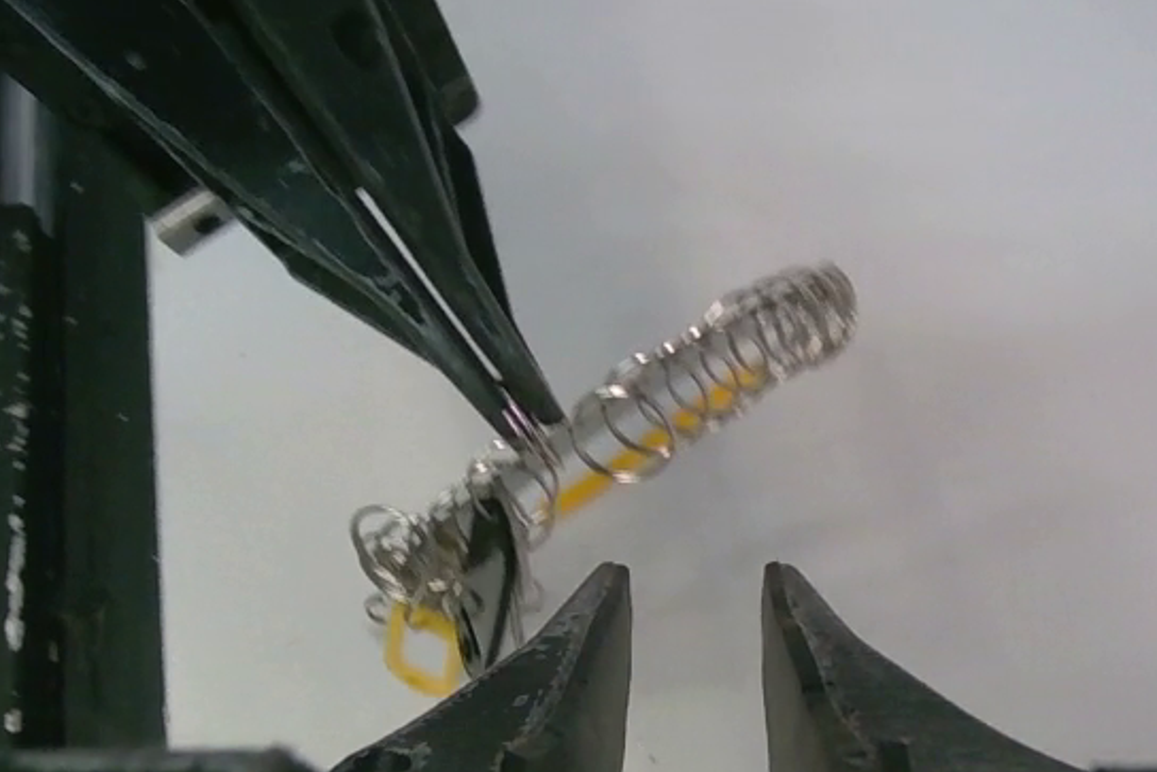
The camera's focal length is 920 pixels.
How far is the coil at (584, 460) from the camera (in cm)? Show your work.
True size: about 12.9 cm
Opposite edges: (374, 585), (854, 302)
Size in pixels = sqrt((854 - 374)^2 + (585 - 302)^2) = 557 px
Depth = focal length * true size / size in pixels = 920 * 12.9 / 557 = 21.3 cm
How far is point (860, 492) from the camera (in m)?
0.39
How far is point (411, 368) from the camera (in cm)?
36.7
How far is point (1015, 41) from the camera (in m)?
0.56
